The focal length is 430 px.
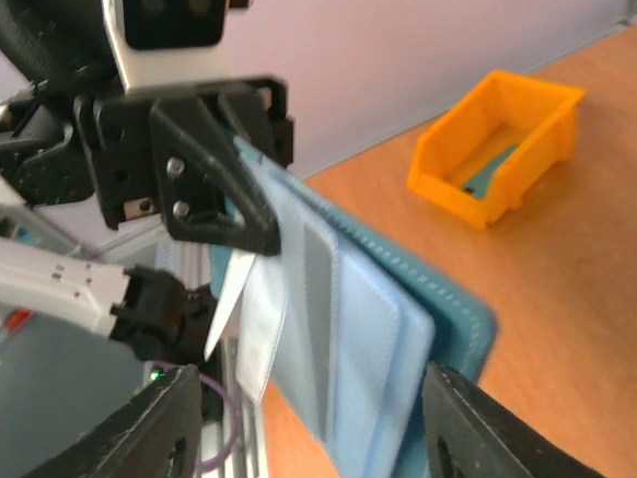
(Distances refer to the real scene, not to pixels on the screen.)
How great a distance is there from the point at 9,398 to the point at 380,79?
77.3 cm

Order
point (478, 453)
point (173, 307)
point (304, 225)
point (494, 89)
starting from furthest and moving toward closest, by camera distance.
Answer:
1. point (494, 89)
2. point (173, 307)
3. point (304, 225)
4. point (478, 453)

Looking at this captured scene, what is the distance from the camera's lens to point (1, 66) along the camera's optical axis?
20.69 inches

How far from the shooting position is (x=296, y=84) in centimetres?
65.2

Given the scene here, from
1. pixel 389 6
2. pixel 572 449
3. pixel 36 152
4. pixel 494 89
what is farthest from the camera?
pixel 389 6

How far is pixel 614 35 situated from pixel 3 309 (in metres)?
1.11

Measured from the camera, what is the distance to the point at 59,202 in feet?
0.94

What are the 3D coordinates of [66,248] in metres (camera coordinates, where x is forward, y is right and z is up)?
(0.768, -0.459, -0.018)

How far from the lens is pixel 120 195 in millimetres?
196

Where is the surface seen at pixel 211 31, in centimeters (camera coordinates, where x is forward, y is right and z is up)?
(18.2, -4.6, 8.9)

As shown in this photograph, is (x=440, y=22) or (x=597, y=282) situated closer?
(x=597, y=282)

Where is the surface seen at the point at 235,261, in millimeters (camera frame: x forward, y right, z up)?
(186, -36, -10)

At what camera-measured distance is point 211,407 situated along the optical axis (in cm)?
49.7

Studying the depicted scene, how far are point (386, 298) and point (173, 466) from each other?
5.8 centimetres

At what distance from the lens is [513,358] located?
0.41 m

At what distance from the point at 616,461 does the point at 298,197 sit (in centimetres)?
35.8

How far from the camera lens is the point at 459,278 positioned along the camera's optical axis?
0.48 m

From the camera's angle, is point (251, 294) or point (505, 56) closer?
point (251, 294)

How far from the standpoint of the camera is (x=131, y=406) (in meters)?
0.07

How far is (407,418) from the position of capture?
11.4cm

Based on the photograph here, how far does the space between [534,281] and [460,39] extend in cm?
40.1

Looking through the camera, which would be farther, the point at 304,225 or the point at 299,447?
the point at 299,447

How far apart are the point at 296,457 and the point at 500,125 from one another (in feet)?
1.60
